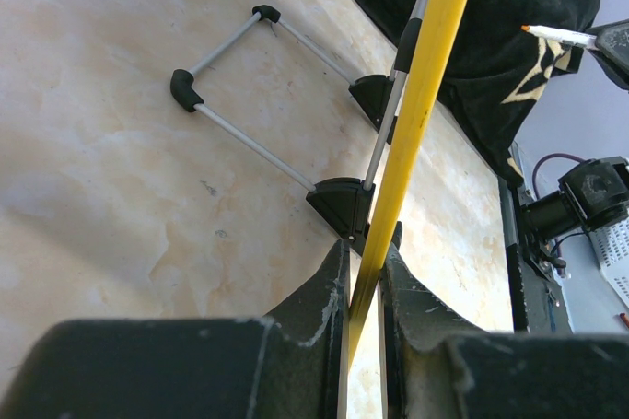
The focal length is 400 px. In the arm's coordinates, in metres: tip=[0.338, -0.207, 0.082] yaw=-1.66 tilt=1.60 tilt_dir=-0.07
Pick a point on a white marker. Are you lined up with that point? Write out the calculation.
White marker: at (570, 37)
Where the gripper would land if lowered straight down: (260, 314)
Offset right in the picture ≈ 0.140 m
Offset up in the picture ≈ 0.222 m
Picture right, in the arm's axes = (cos(yaw), sin(yaw)) = (cos(-1.66), sin(-1.66)) = (-0.089, -0.996)
Picture up, in the arm's axes = (-sin(yaw), cos(yaw)) = (0.996, -0.089)
Move = offset right × picture right + offset up × picture up = 0.140 × (-0.089, -0.996) + 0.222 × (0.996, -0.089) = (0.209, -0.159) m
New position = tip + move = (0.338, -0.207) + (0.209, -0.159) = (0.547, -0.366) m
Distance to move = √(0.209² + (-0.159)²) = 0.263 m
Lined up (within 0.02 m)? 0.263 ≥ 0.02, so no
